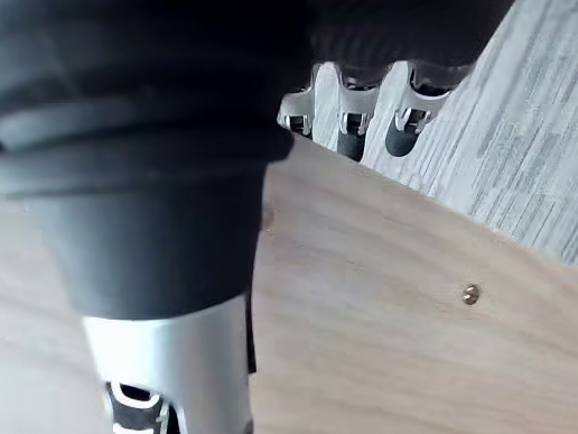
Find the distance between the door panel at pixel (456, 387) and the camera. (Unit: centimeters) 15.8 cm from the camera.
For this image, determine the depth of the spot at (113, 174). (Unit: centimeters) I'd estimate 5.1 cm.
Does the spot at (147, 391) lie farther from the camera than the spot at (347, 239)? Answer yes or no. No
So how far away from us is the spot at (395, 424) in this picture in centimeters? The camera is 14.9 cm from the spot at (395, 424).
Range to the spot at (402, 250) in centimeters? That's 15.0 cm.
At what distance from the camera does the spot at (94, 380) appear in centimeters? The spot at (94, 380) sits about 11.5 cm away.
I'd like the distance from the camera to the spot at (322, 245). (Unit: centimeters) Roughly 13.9 cm from the viewpoint.
